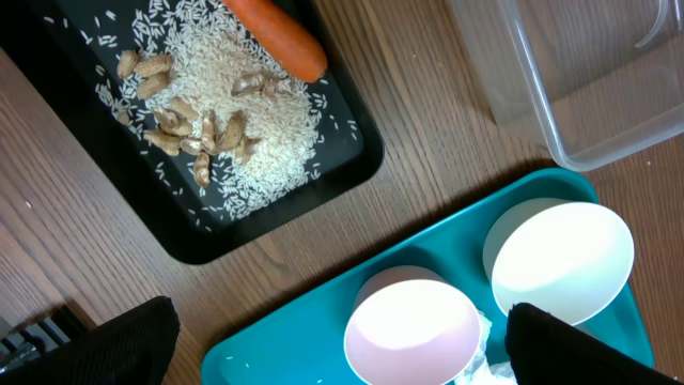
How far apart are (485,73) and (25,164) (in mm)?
379

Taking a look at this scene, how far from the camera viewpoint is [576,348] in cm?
6.9

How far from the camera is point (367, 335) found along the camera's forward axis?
0.345 metres

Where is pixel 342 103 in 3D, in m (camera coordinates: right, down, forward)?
(-0.001, -0.072, 0.276)

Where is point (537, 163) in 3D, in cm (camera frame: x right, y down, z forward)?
(17.2, -2.7, 30.6)

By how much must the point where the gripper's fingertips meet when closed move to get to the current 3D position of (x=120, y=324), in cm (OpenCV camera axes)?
(-4.7, -0.6, -2.1)

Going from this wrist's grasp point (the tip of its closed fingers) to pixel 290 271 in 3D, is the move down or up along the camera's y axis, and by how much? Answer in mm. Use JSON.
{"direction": "down", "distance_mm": 39}

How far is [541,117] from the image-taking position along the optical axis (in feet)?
0.643

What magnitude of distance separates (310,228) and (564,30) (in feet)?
0.862

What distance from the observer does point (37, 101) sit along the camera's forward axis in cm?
26.4

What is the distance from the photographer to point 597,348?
67 millimetres

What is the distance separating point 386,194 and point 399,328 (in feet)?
0.469

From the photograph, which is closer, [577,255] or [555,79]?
[555,79]

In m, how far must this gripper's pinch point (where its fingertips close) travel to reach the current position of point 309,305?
0.254

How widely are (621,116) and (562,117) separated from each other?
5.5cm

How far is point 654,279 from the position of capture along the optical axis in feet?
1.176

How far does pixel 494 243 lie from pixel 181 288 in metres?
0.289

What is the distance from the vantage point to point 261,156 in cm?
27.9

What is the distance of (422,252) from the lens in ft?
1.063

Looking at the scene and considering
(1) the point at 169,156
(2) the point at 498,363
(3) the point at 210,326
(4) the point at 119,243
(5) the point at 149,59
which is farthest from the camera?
(2) the point at 498,363

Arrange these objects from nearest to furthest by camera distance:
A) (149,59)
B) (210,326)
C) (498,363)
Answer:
(149,59)
(210,326)
(498,363)

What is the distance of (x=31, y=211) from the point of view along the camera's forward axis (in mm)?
292

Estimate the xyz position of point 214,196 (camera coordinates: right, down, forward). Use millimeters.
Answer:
(-110, 2, 295)

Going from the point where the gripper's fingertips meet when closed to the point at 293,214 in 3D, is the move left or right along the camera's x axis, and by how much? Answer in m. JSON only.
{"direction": "left", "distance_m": 0.041}

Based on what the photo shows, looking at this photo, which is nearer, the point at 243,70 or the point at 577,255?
the point at 243,70

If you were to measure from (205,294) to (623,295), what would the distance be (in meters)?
0.416

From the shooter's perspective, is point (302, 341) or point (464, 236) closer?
point (464, 236)
